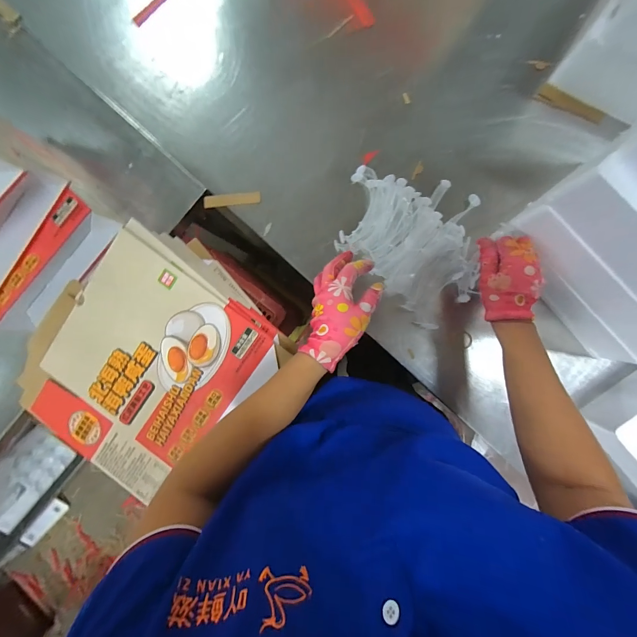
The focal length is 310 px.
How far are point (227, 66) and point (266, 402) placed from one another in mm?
631

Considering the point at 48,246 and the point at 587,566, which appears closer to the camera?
the point at 587,566

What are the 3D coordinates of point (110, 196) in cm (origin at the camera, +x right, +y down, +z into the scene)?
(-41.5, -24.3, 61.7)

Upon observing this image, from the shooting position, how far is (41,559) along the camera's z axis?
56.75 inches

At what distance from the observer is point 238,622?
0.607 feet

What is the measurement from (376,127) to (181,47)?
40.9cm

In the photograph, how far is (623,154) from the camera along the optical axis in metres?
0.281

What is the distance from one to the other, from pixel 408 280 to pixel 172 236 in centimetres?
42.7

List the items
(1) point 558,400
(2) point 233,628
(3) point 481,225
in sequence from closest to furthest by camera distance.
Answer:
(2) point 233,628 < (1) point 558,400 < (3) point 481,225

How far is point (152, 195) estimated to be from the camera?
0.618 m

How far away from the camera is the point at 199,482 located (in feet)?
1.050

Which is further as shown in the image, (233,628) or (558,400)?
(558,400)

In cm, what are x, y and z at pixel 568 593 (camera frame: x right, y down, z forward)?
(13.9, 15.3, 17.2)

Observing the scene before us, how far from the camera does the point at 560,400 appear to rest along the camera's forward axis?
1.200 ft

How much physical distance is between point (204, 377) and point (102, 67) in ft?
2.083

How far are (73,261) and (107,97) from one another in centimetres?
32.3

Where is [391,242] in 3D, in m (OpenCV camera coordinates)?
(0.120, -0.126, 0.508)

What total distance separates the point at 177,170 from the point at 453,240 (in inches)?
20.21

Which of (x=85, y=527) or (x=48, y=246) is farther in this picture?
(x=85, y=527)

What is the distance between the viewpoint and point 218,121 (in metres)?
0.581

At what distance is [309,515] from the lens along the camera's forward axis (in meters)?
0.246

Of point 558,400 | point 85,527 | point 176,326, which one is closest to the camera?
point 558,400

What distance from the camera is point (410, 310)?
52.5 centimetres
